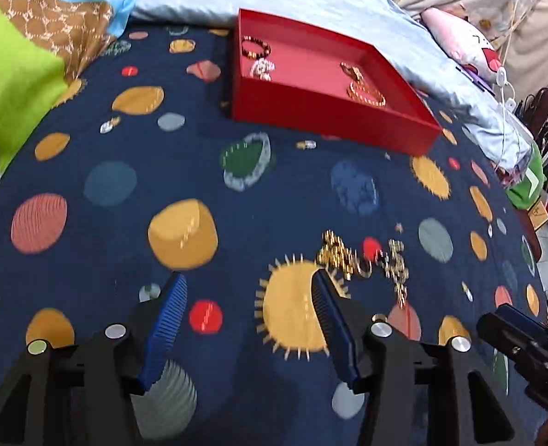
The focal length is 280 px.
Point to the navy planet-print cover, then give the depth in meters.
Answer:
[100,188], 0.174 meters

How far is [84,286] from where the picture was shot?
0.451 feet

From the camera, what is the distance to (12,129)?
6.08 inches

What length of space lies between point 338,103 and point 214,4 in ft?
0.98

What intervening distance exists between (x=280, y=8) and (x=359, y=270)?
1.576ft

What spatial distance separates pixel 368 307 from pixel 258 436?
0.11m

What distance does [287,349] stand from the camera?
15.9cm

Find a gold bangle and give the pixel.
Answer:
(366,94)

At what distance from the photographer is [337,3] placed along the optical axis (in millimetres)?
625

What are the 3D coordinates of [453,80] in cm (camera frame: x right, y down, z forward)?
(48.3, -35.5, 56.6)

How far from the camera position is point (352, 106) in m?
0.24

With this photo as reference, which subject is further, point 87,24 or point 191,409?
point 87,24

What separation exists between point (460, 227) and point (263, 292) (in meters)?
0.24

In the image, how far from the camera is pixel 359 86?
1.230 feet

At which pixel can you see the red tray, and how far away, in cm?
[321, 109], 24.7 cm

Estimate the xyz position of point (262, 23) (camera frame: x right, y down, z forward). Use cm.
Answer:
(-1.0, -30.4, 35.7)

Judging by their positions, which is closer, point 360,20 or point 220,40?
point 220,40

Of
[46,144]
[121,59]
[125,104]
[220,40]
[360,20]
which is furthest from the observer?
[360,20]

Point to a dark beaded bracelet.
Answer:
(255, 48)

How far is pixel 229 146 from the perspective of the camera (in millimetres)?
231

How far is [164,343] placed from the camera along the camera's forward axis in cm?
8.6
